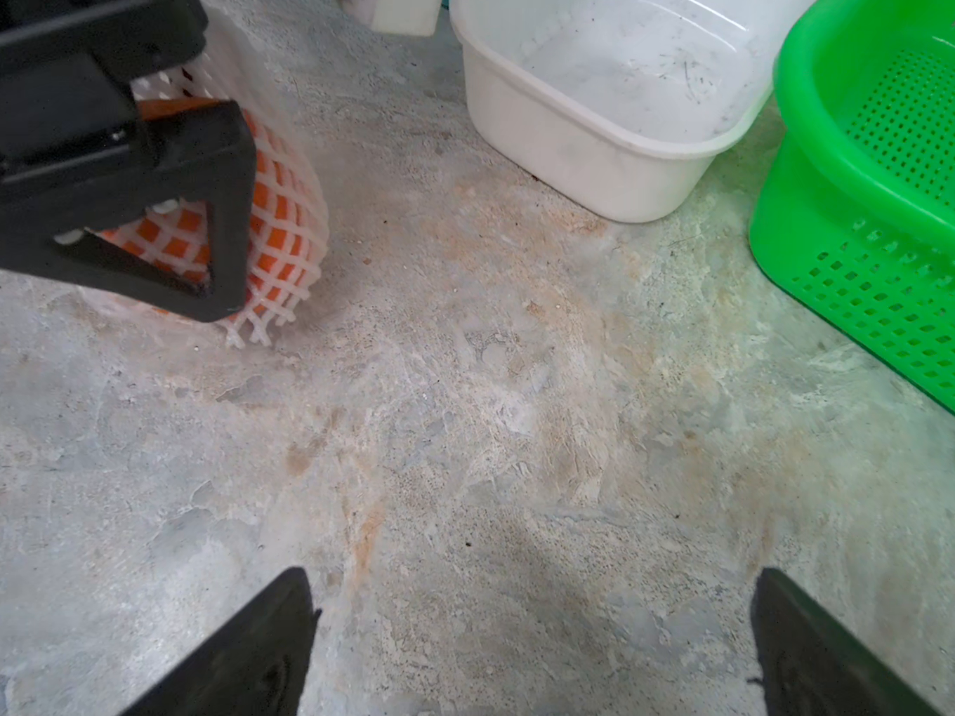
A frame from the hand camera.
Relative to the hand, does the white tub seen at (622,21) fall on the left or right? Use a full sentence.
=> In this image, the white tub sits on the gripper's right.
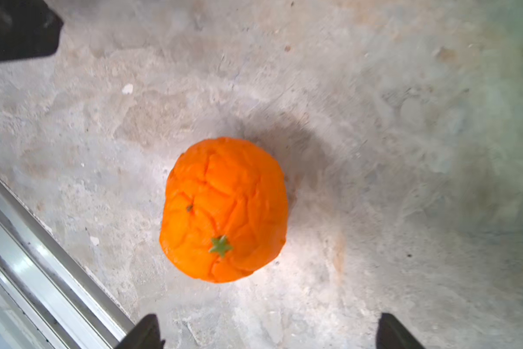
Relative to the hand, does the round orange fruit fall on the left or right? Use a full sentence.
=> In this image, the round orange fruit sits on the gripper's left.
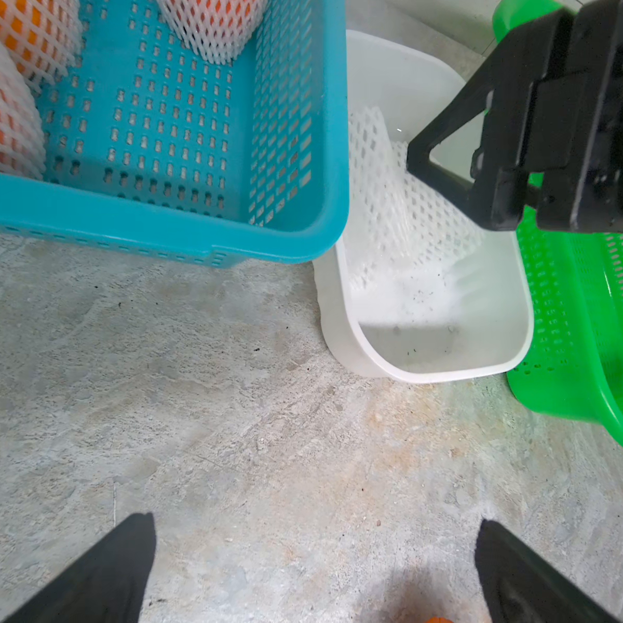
Relative to the hand, does the blue basket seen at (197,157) fall on the left or right? Use a full sentence.
=> In this image, the blue basket sits on the gripper's left.
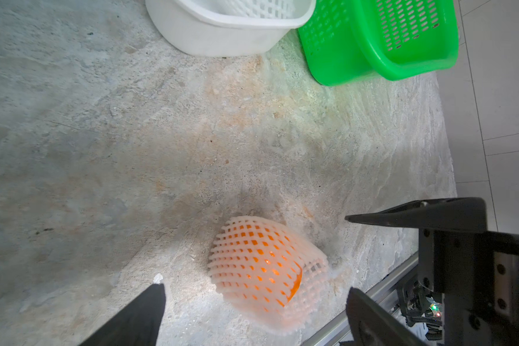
Relative to the hand, does the green basket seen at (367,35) fall on the left or right? Use a full sentence.
=> In this image, the green basket sits on the gripper's right.
